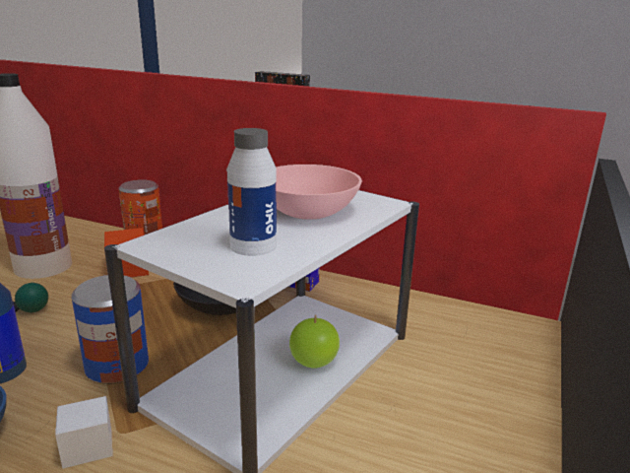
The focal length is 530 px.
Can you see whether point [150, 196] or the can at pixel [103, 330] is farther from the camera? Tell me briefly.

Point [150, 196] is deeper.

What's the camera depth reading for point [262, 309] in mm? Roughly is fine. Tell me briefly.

About 791 millimetres from the camera.

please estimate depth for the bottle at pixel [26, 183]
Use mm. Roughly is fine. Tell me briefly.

Roughly 807 millimetres.

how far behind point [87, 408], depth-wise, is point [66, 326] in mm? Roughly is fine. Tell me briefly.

By about 211 millimetres.

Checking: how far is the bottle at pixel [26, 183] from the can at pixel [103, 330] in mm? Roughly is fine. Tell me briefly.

roughly 344 millimetres

